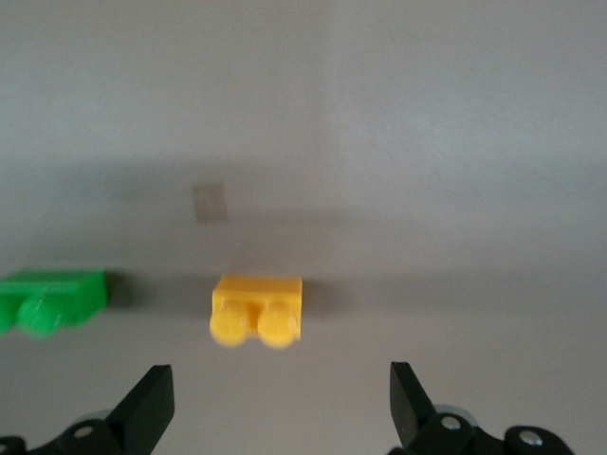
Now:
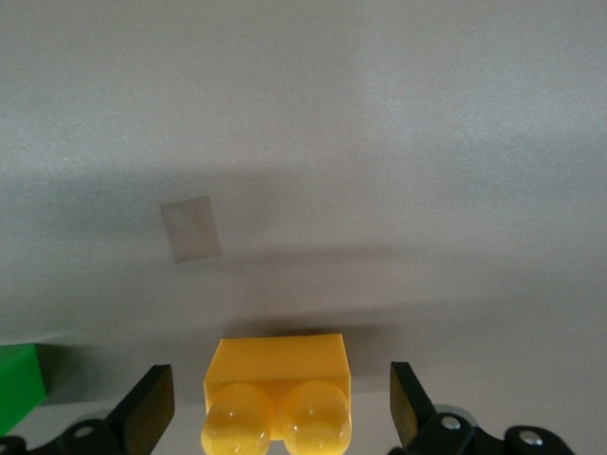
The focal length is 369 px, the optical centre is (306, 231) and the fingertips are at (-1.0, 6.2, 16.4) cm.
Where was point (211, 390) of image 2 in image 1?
[216, 297]
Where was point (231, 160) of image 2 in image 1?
[239, 159]
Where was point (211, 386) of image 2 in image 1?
[217, 295]
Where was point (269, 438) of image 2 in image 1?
[249, 329]
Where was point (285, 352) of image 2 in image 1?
[264, 281]
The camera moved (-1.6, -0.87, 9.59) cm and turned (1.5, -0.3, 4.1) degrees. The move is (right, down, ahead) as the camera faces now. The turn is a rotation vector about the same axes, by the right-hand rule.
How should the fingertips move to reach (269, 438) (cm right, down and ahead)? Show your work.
Same point in image 1: (249, 329)
Lens distortion: small
Corrected for the turn = (249, 329) rotated by (-1.5, 0.3, -4.1) degrees = (258, 343)
Shift in y = 343 - 438 = -95 px
Pixels from centre = 343 - 231 = 112 px
Depth = (focal length · move down - pixels from centre · move ahead) / shift = (369 · (-0.87) - 112 · 9.59) / (-95) = (-321.03 - 1074.08) / (-95) = -1395.11 / (-95) = 14.7 cm
Right of the camera = (x - centre x) · depth / focal length = (269 - 306) · 14.7 / 369 = -1.5 cm
Down from the camera = (y - centre y) · depth / focal length = (438 - 231) · 14.7 / 369 = 8.2 cm
From the fingertips = (right, down, depth) - fingertips = (-1.5, 8.2, 14.7) - (-1.0, 6.2, 16.4) = (-0.5, 2.0, -1.7) cm
Would the fingertips close on that exact spot? no
